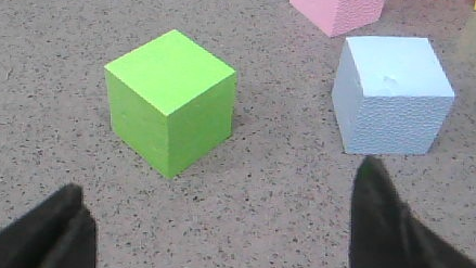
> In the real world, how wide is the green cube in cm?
around 9.0 cm
